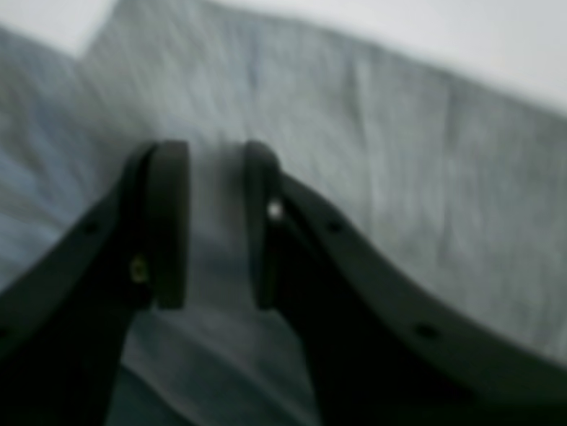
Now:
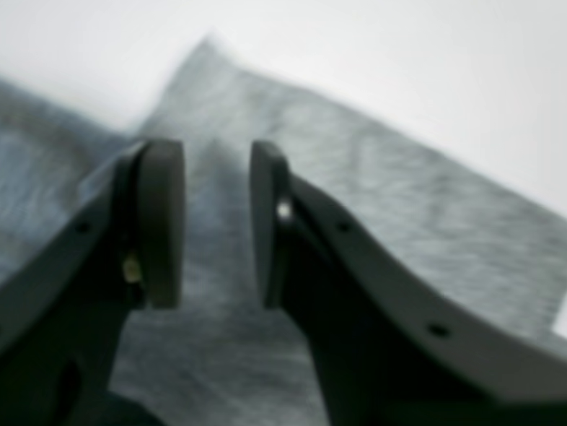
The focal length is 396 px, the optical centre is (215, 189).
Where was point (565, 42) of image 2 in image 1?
out of view
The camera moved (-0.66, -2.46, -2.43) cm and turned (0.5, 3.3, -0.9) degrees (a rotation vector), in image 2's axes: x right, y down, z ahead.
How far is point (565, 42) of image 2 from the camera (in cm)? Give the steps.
Match in image 1: out of view, so can't triangulate
Depth ≈ 14.9 cm
